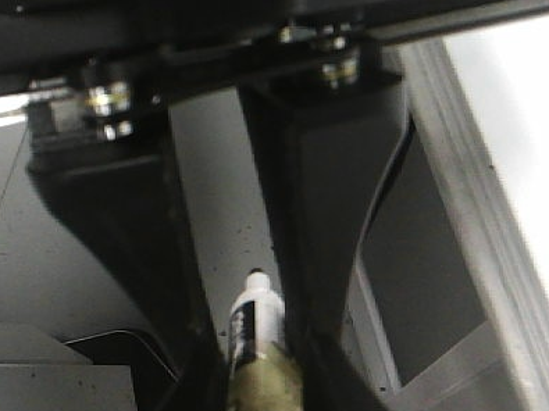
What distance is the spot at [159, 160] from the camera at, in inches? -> 5 in
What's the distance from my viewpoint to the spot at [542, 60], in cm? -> 25 cm
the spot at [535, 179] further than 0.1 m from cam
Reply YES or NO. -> YES
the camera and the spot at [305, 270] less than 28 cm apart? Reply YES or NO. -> YES
